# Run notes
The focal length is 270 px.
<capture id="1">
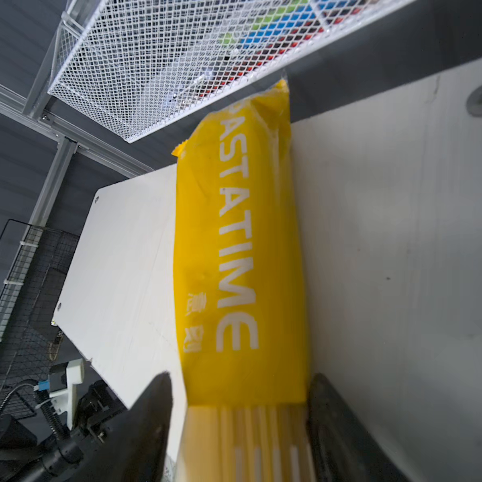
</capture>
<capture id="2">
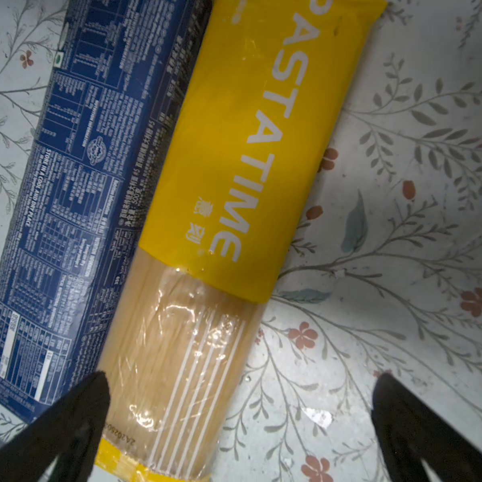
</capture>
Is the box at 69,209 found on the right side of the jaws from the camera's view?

nope

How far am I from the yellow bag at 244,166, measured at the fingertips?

about 90 mm

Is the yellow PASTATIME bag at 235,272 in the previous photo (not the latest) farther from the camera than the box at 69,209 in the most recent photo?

nope

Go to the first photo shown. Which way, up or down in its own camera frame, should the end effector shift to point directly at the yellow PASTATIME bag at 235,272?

up

